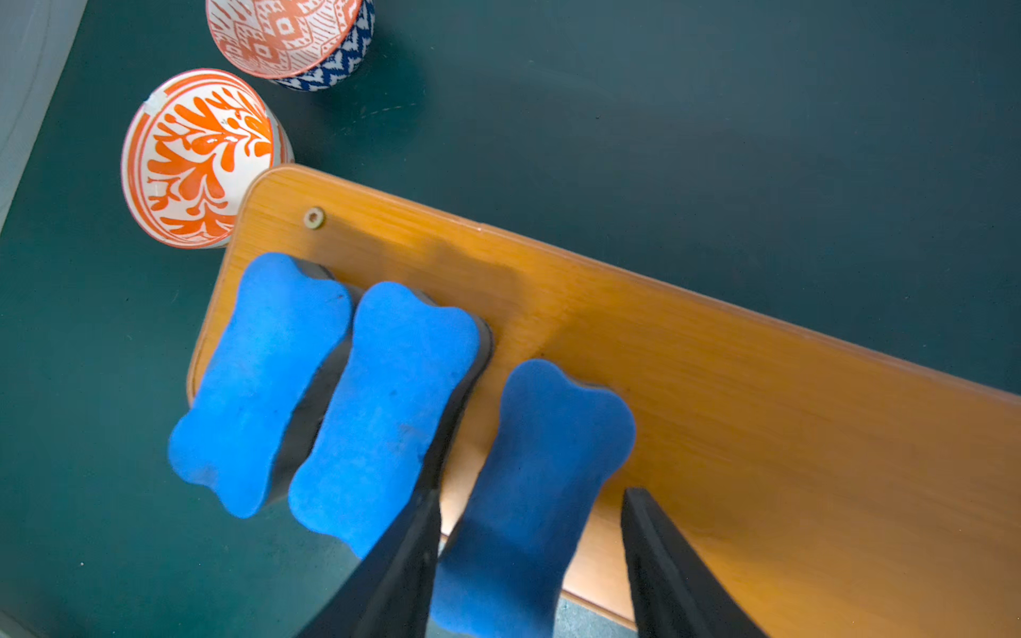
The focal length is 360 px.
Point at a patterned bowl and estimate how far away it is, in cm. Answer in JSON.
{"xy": [299, 43], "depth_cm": 28.4}
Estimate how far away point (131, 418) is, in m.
0.301
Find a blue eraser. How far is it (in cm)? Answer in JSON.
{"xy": [242, 437], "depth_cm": 10.4}
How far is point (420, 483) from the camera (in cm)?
9.8
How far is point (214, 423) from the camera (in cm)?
10.5
